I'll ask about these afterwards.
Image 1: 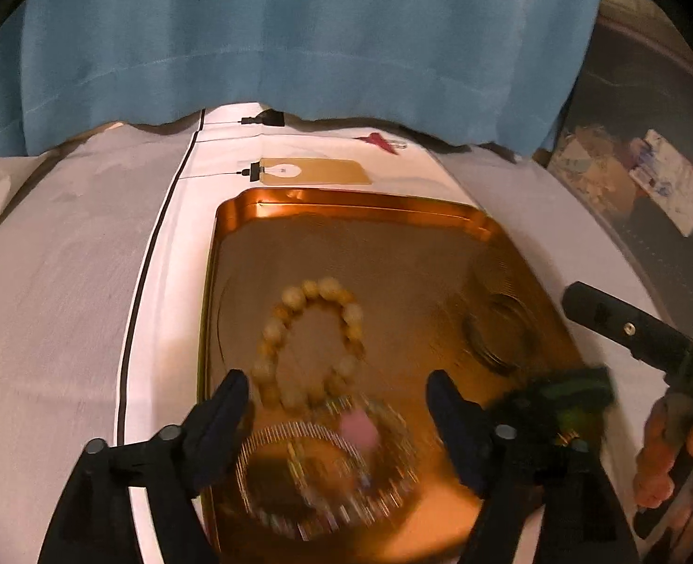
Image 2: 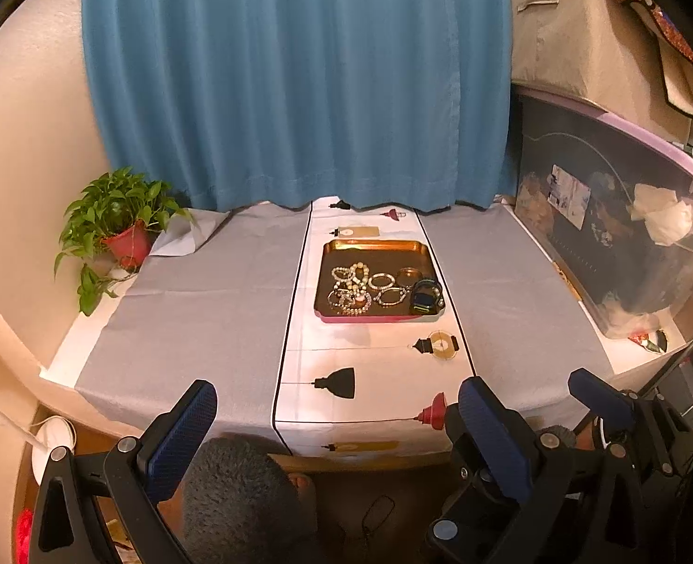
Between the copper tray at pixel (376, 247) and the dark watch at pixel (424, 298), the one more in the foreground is the dark watch.
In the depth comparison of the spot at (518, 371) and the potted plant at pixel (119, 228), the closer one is the spot at (518, 371).
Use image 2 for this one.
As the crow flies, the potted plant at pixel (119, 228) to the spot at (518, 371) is 101 centimeters.
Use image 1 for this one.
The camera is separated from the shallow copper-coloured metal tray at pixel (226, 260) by 18 centimeters.
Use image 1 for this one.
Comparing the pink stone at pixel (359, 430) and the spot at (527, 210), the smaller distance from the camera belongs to the pink stone at pixel (359, 430).
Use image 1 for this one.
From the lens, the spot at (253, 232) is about 20 centimeters away.
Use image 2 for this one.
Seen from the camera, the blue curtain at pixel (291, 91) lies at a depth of 64 centimeters.
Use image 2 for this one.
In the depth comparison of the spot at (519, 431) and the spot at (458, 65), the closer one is the spot at (519, 431).
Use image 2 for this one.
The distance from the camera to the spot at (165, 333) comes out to 52 centimeters.
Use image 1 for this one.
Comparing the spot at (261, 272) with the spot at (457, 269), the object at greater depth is the spot at (457, 269).
